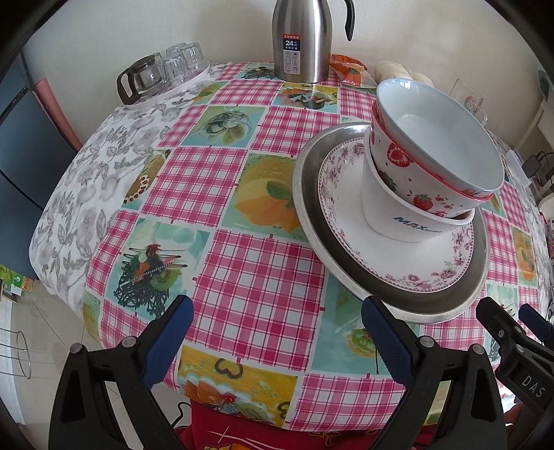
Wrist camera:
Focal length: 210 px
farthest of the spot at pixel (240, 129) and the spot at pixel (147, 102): The spot at pixel (147, 102)
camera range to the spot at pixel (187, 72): 15.0 inches
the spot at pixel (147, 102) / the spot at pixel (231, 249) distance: 18.3 inches
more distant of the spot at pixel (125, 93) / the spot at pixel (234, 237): The spot at pixel (125, 93)
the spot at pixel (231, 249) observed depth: 8.6 inches
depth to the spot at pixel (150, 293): 7.7 inches
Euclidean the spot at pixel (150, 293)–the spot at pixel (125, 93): 20.2 inches
